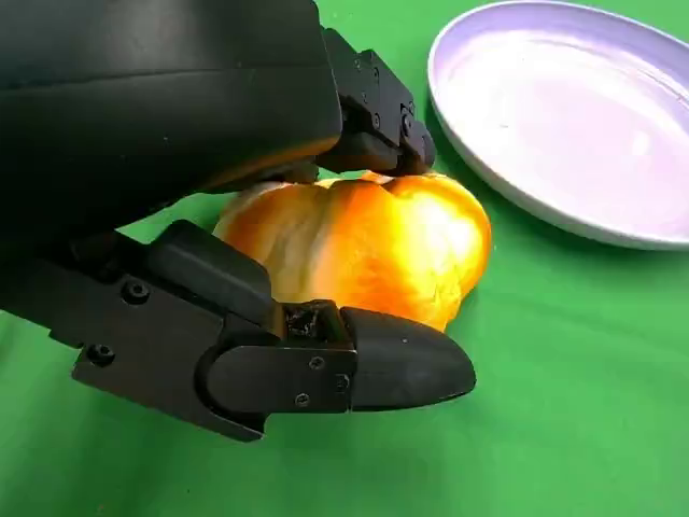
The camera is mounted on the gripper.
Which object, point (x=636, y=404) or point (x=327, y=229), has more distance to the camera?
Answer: point (x=636, y=404)
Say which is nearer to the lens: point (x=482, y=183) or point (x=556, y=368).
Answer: point (x=556, y=368)
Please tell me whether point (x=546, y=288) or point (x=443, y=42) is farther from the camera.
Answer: point (x=443, y=42)
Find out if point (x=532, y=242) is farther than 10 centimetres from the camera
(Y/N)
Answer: Y
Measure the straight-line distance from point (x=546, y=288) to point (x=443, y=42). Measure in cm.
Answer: 14.7
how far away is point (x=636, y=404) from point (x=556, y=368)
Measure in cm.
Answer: 3.2
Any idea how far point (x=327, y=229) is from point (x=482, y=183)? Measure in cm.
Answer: 11.1
